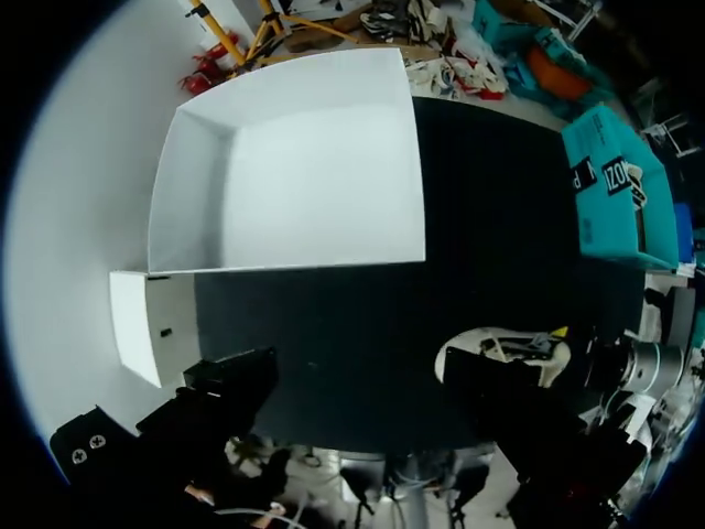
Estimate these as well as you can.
How far is pixel (418, 305) located from pixel (300, 389)? In centimetres, please. approx. 25.2 cm
Tell me the distance between the camera and pixel (418, 305). In centimetres, please. approx. 34.5 cm
Camera-to-pixel (216, 207) range? In centimetres, please. approx. 37.7 cm
If you measured straight from pixel (440, 168) to pixel (413, 387) with a ruler, what would you get? In centimetres, please. approx. 36.4 cm
Range to pixel (300, 389)? In centimetres, please. approx. 36.8 cm
How far from the camera would you say pixel (440, 168) is? In centimetres, please. approx. 33.7 cm
i need the depth for pixel (413, 387)
In centimetres, please. approx. 34.8 cm
